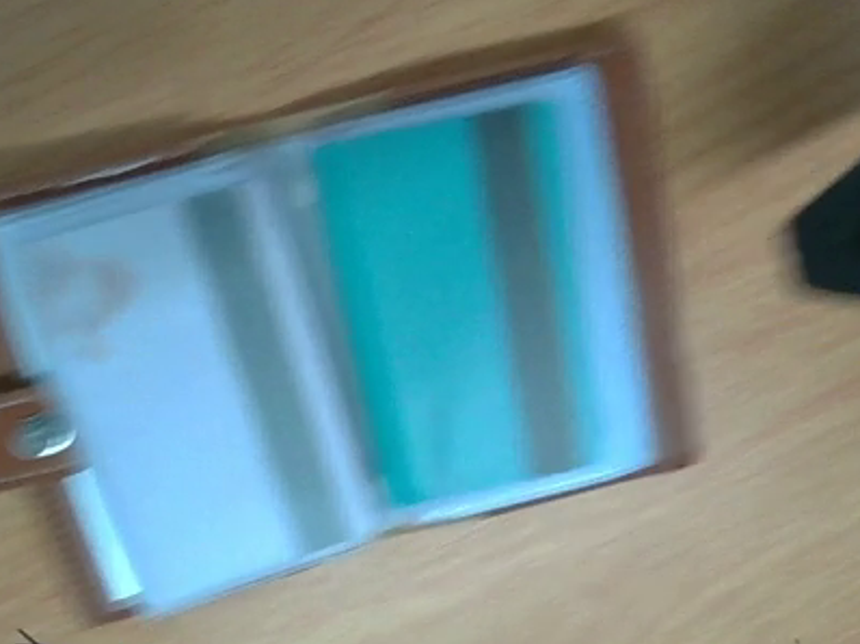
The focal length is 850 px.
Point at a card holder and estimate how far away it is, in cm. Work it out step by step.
Pixel: (366, 312)
Edges: (250, 124), (366, 541)
Size in pixels = √((366 − 250)² + (541 − 124)²) = 433 px
Actual size ≈ 9.8 cm
Depth = focal length × actual size ÷ size in pixels = 850 × 9.8 ÷ 433 = 19.2 cm
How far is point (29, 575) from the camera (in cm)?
20.5
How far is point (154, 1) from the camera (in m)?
0.173
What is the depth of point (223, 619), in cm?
21.6
